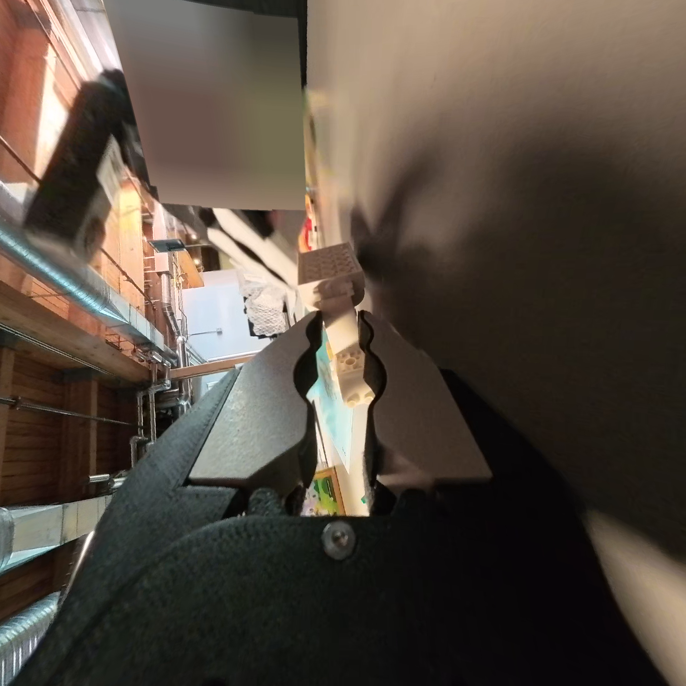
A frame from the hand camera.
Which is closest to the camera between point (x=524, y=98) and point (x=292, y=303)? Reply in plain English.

Comparing point (x=524, y=98) and point (x=292, y=303), the smaller distance from the camera belongs to point (x=524, y=98).

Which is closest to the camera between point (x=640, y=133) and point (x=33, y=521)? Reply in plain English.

Comparing point (x=640, y=133) and point (x=33, y=521), the smaller distance from the camera belongs to point (x=640, y=133).

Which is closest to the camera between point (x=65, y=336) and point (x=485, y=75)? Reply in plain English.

Comparing point (x=65, y=336) and point (x=485, y=75), the smaller distance from the camera belongs to point (x=485, y=75).

